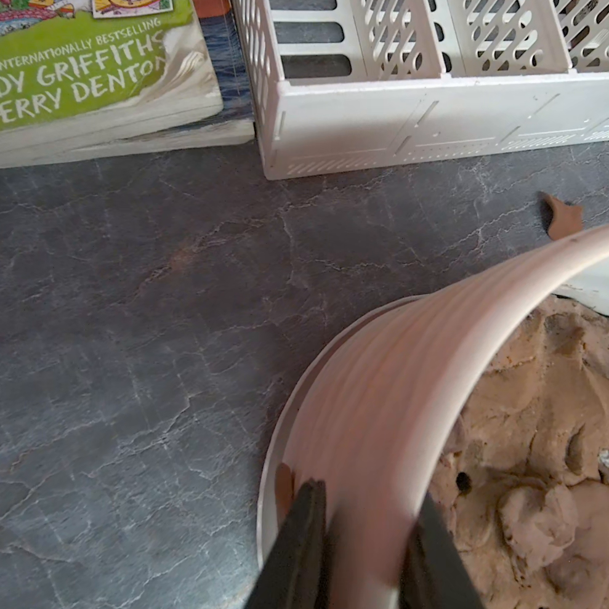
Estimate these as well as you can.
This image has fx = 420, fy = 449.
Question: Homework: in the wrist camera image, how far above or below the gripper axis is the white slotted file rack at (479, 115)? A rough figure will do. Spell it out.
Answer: Up by five centimetres

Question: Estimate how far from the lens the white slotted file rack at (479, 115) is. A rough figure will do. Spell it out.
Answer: Twenty-four centimetres

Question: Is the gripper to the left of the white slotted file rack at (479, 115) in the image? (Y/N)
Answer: Y

